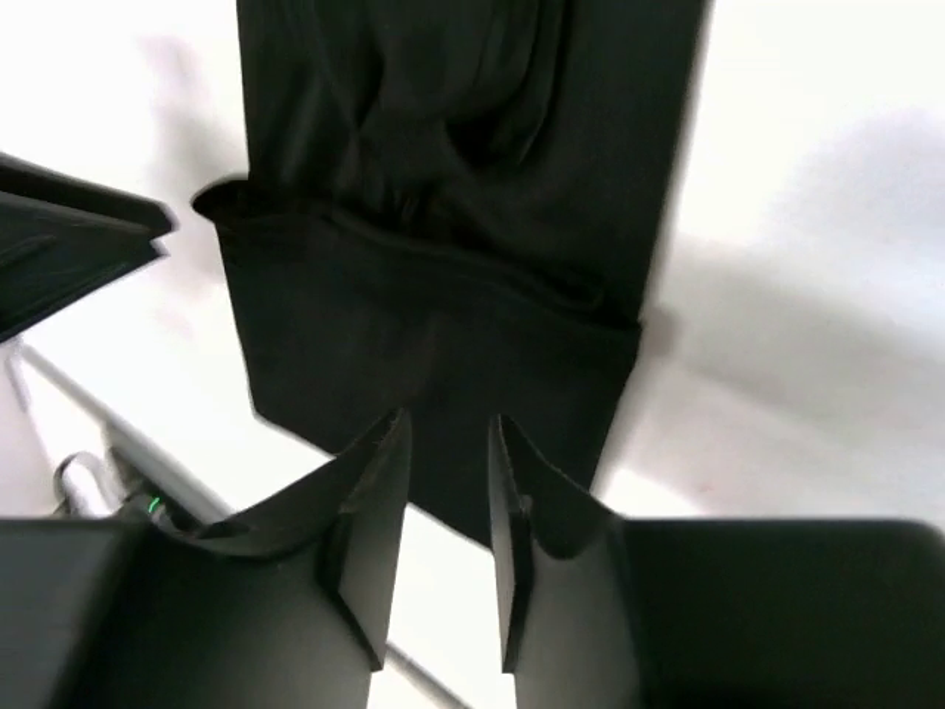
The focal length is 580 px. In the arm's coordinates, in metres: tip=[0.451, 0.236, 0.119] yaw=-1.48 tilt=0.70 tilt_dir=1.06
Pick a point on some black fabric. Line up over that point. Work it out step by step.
Black fabric: at (437, 232)
Going straight down, the gripper lands at: (611, 300)
Error right in the picture ≈ -0.081 m
Error up in the picture ≈ 0.012 m
Picture right, in the arm's axes = (cos(yaw), sin(yaw)) = (cos(-1.48), sin(-1.48)) = (0.091, -0.996)
Picture up, in the arm's axes = (-sin(yaw), cos(yaw)) = (0.996, 0.091)
Move = error right × picture right + error up × picture up = -0.081 × (0.091, -0.996) + 0.012 × (0.996, 0.091) = (0.005, 0.082) m
New position = tip + move = (0.451, 0.236) + (0.005, 0.082) = (0.456, 0.318) m
Distance to move = √(0.005² + 0.082²) = 0.082 m
Lined up already (within 0.02 m)? 0.082 ≥ 0.02, so no
